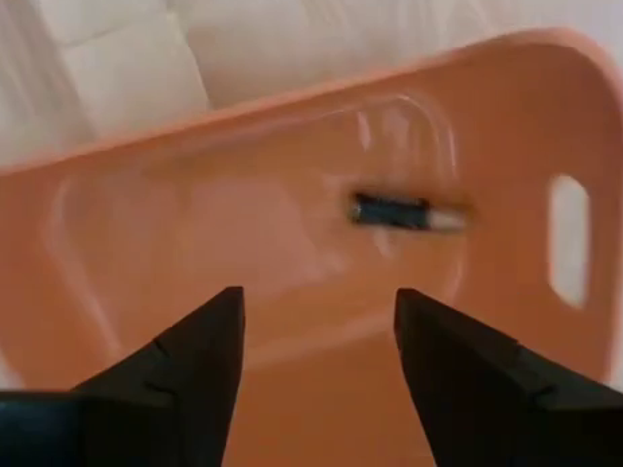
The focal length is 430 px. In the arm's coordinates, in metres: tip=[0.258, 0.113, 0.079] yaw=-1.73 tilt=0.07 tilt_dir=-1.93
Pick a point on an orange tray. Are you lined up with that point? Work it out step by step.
Orange tray: pixel (62, 252)
Going straight down, the gripper lands at: (294, 202)
Gap right in the picture: about -0.096 m
Gap up in the picture: about -0.018 m
Picture right, in the arm's axes = (cos(yaw), sin(yaw)) = (cos(-1.73), sin(-1.73)) = (-0.159, -0.987)
Picture up, in the arm's axes = (-sin(yaw), cos(yaw)) = (0.987, -0.159)
Move = gap right * picture right + gap up * picture up = -0.096 * (-0.159, -0.987) + (-0.018) * (0.987, -0.159) = (-0.003, 0.098) m
Goal = tip + move = (0.258, 0.113) + (-0.003, 0.098) = (0.255, 0.211) m
Length of the move = sqrt((-0.003)^2 + 0.098^2) = 0.098 m
Lined up (within 0.02 m)? 0.098 >= 0.02, so no
